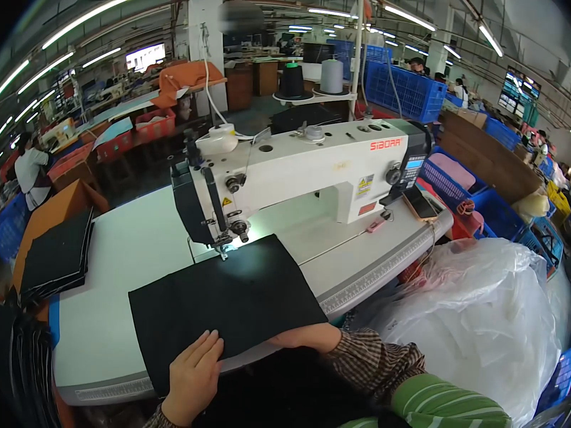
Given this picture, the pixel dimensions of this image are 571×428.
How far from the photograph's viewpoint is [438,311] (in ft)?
1.55

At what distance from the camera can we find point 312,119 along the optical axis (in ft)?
4.86

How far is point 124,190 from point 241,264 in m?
1.78

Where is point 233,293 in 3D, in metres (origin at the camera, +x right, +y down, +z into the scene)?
(-0.087, 0.131, 0.341)

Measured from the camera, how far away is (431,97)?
1.30m

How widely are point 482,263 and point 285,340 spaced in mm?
633

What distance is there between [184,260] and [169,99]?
1.92 meters

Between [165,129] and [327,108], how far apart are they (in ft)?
4.38

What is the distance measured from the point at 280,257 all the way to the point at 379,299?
42.4 centimetres

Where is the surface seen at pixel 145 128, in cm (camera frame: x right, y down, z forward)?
(-116.5, -71.3, 143.8)

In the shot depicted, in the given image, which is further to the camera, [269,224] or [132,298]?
[269,224]

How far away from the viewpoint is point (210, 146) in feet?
0.89

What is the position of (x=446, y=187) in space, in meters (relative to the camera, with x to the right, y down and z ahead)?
(1.282, -0.224, 1.395)

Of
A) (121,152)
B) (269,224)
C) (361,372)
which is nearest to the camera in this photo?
(361,372)

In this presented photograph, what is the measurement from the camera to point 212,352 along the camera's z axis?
0.25m

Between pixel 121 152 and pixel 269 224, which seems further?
pixel 121 152

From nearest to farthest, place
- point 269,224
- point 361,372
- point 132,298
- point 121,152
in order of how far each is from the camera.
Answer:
1. point 361,372
2. point 132,298
3. point 269,224
4. point 121,152

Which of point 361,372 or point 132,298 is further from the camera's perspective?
point 132,298

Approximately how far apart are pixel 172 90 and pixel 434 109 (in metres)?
2.40

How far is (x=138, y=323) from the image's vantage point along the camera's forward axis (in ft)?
1.02

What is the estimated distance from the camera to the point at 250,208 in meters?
0.33

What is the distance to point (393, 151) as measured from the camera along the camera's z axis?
1.302 feet

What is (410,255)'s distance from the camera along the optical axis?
1.498 ft
